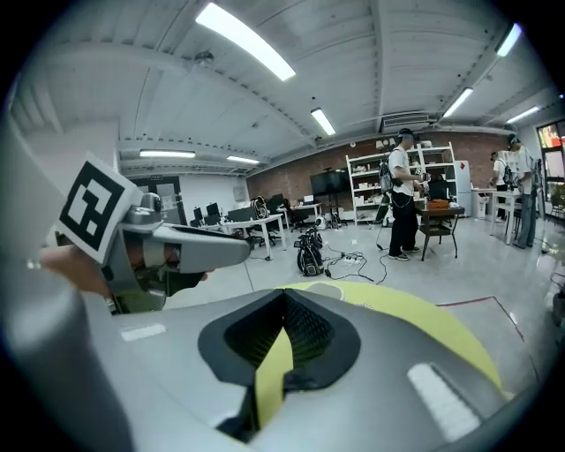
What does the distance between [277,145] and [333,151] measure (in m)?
1.724

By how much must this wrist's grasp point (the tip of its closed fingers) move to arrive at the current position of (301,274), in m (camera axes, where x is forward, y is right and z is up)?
(1.565, 0.235, -0.601)

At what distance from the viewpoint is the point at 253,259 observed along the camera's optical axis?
7.725 ft

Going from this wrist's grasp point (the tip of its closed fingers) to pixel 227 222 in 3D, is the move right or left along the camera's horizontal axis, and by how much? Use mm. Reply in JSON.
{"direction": "left", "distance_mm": 1167}

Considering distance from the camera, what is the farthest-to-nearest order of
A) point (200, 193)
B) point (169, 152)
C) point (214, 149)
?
1. point (200, 193)
2. point (214, 149)
3. point (169, 152)

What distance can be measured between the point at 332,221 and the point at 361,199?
38.50 inches

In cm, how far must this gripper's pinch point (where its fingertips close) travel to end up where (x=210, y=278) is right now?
229.7

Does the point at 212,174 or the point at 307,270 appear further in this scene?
the point at 212,174

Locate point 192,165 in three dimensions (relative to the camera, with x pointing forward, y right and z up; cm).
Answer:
(360.9, -294.1, 189.5)

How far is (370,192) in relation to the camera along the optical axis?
3.201 metres

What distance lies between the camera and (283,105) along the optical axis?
1953 millimetres

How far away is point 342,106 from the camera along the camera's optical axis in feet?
6.687

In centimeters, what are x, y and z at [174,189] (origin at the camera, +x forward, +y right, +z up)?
(358.8, -361.0, 114.7)

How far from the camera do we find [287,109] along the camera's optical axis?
2.099 metres

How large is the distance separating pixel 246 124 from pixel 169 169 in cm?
288.9

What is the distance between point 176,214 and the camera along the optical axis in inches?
144.06

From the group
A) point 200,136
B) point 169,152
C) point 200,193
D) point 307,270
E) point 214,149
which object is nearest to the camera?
point 307,270

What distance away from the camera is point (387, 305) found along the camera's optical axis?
22.0 cm

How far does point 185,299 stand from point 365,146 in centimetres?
510.3

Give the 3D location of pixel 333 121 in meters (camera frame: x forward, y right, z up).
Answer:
(2.651, 1.191, 2.493)

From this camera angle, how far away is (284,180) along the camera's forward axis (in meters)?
4.837

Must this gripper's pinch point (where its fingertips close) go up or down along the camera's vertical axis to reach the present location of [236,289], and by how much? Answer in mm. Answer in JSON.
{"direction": "down", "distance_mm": 784}

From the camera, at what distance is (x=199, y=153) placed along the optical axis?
2715 millimetres

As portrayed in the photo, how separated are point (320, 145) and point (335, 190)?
5.112 feet

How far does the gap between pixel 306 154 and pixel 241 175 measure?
2.934 m

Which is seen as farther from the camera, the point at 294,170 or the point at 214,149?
the point at 294,170

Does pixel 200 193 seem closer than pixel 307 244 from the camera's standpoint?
No
